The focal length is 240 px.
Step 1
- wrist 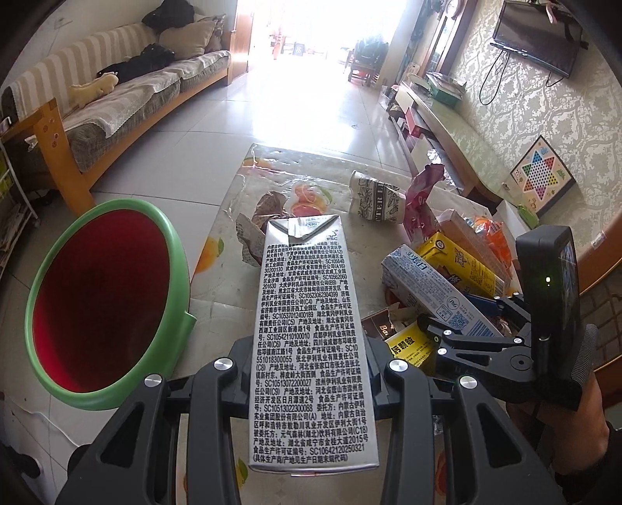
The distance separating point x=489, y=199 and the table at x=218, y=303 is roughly 873 mm.
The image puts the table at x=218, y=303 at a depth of 221 mm.
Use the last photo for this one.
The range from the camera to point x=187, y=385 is 67 mm.
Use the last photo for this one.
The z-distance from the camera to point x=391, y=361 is 75 mm.
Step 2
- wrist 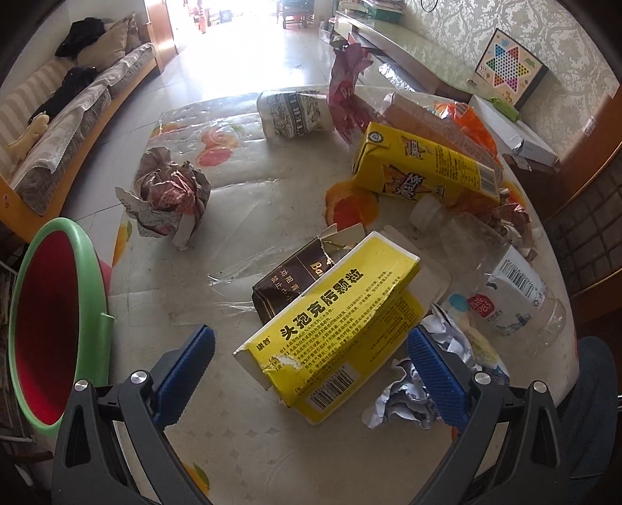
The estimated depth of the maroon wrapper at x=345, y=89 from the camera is 192 mm.
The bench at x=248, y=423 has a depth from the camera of 134 mm.
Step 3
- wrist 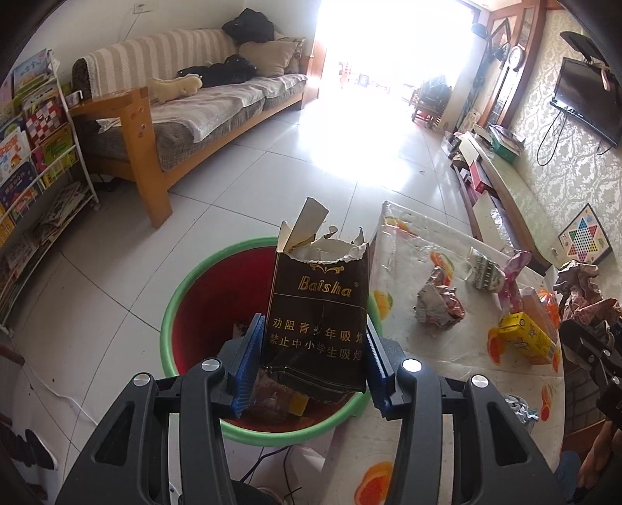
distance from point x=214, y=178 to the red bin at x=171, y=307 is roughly 1070 mm
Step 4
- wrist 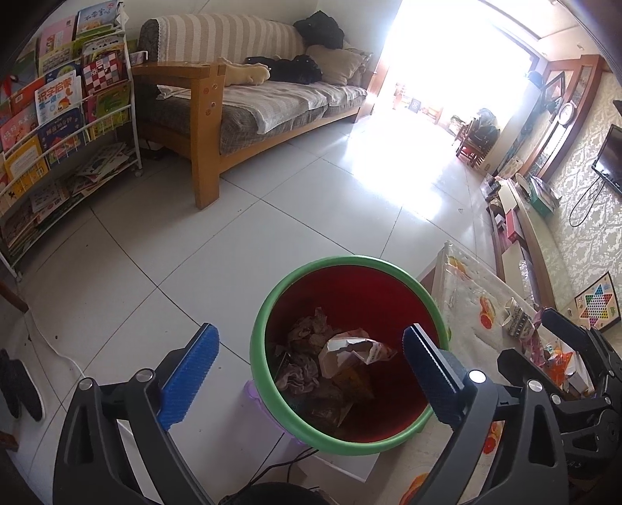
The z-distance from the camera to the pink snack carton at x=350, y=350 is 240 mm.
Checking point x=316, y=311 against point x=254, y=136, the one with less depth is point x=316, y=311.
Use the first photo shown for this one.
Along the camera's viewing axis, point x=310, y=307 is 84 mm out.
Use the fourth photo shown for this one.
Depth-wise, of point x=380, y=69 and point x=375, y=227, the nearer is point x=375, y=227.
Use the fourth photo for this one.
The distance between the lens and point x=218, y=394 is 548 mm.
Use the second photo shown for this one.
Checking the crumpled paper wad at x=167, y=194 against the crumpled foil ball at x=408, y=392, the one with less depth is the crumpled foil ball.
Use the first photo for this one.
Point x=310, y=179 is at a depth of 351 mm.
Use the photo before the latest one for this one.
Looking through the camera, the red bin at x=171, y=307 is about 227 mm away.
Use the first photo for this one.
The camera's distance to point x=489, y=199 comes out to 648 mm.
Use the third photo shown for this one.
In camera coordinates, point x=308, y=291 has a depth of 100 mm.
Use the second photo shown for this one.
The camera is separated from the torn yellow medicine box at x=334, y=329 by 119 mm.
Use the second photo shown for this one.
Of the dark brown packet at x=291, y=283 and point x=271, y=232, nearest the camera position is the dark brown packet at x=291, y=283.
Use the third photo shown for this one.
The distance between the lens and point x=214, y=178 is 1116 mm.
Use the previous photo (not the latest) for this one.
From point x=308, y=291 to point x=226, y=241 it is 860 mm.
